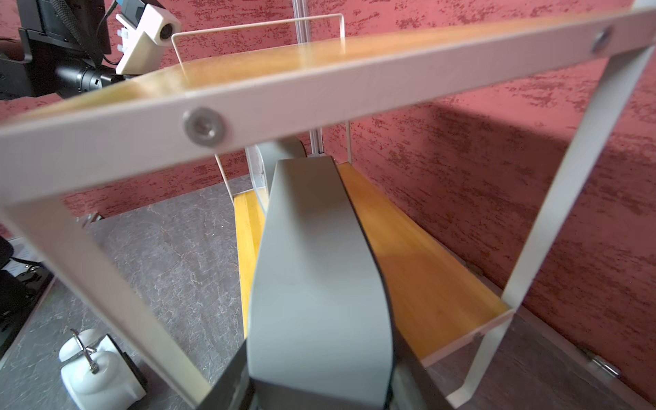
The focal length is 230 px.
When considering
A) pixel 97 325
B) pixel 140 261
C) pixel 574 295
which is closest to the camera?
pixel 574 295

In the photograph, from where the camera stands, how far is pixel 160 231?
1.898ft

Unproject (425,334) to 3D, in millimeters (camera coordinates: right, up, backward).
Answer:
(71, -88, -172)

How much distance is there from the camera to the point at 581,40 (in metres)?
0.076

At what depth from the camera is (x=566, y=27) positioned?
0.234ft

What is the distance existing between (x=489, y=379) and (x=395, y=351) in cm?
31.0

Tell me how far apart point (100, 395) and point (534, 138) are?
1.830 ft

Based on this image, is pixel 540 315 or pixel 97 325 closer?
pixel 540 315

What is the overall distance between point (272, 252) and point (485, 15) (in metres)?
0.377

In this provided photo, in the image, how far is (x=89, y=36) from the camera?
0.270 metres

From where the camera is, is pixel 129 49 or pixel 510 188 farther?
pixel 510 188

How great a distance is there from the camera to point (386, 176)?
579mm

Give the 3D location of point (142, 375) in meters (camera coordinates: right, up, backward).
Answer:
(-0.235, -0.201, -0.291)

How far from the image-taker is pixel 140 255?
51.2 cm

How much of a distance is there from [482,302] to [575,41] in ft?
0.557

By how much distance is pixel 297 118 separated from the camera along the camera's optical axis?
0.174 ft

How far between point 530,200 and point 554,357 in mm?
183

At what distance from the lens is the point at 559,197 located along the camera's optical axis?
14.1 centimetres

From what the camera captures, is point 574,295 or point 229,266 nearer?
point 574,295

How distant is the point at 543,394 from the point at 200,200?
772mm

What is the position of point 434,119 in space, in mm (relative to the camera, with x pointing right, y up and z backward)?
(184, 138, -399)

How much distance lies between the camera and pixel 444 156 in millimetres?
410

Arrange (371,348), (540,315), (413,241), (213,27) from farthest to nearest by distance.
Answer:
(213,27) → (540,315) → (413,241) → (371,348)
